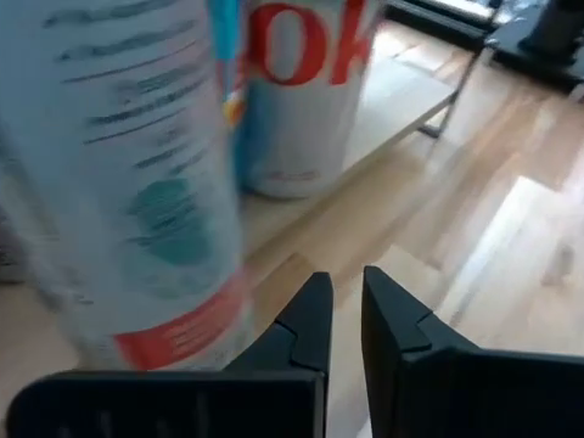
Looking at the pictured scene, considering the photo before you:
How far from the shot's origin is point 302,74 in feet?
0.464

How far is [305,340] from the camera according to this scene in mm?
66

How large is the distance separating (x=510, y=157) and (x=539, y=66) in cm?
17.5

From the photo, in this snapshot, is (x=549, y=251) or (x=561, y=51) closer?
(x=549, y=251)

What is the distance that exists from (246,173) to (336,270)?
0.288ft

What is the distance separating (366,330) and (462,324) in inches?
6.68

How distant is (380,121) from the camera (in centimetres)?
27.3

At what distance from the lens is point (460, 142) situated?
349 mm

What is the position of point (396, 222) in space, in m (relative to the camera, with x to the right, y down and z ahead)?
(0.072, 0.002, 0.272)

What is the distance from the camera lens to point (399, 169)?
313mm

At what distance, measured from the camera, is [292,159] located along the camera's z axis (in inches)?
6.77

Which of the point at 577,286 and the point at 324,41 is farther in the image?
the point at 577,286

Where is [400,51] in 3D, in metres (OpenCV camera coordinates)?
(0.129, -0.199, 0.467)

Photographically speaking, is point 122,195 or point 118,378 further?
point 122,195

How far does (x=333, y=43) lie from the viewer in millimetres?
135

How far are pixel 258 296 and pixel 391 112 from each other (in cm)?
16.2

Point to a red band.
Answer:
[186, 330]

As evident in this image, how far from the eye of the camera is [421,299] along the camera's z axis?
0.231 metres
